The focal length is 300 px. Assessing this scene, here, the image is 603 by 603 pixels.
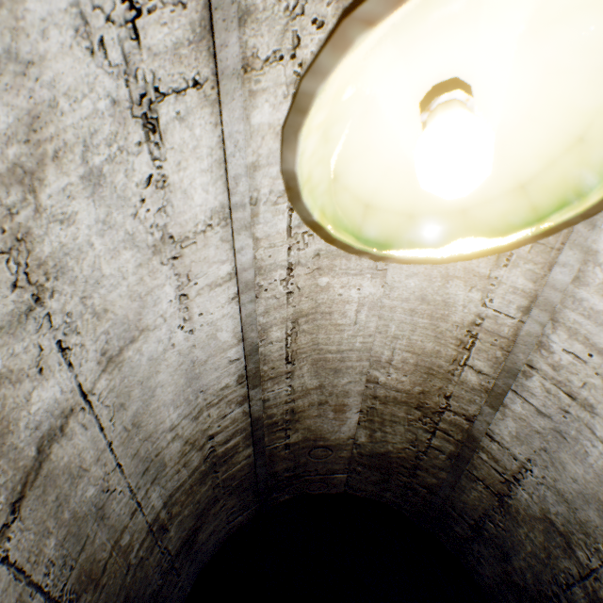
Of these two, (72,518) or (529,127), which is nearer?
(529,127)

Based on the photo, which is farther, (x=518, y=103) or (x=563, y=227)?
(x=563, y=227)

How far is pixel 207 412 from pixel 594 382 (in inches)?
46.6

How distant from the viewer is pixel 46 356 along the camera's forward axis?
0.63 metres

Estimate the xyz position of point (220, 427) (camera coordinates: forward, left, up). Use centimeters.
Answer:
(113, 30, -47)

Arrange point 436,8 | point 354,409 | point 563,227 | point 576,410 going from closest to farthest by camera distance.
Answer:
point 436,8, point 563,227, point 576,410, point 354,409

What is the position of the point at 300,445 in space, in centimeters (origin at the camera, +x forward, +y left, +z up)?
(138, 1, -66)

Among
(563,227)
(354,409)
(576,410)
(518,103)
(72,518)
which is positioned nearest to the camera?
(518,103)

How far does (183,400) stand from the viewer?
971 millimetres

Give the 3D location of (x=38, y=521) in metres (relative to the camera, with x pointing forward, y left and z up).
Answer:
(0.69, 0.61, -0.51)

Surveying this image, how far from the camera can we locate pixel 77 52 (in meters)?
0.50

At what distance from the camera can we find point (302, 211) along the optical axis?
20.0 inches

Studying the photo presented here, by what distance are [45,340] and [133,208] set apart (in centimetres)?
32

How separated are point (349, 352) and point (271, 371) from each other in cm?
29

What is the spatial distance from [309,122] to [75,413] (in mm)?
809

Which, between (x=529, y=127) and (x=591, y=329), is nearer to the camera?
(x=529, y=127)

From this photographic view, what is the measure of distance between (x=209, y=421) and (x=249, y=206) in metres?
0.78

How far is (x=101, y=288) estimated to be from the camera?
2.21ft

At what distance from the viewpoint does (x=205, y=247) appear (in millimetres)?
777

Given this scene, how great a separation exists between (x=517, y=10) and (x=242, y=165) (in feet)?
1.73

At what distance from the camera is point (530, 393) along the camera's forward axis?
0.96 meters

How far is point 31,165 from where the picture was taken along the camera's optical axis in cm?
52

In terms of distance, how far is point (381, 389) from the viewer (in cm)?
119
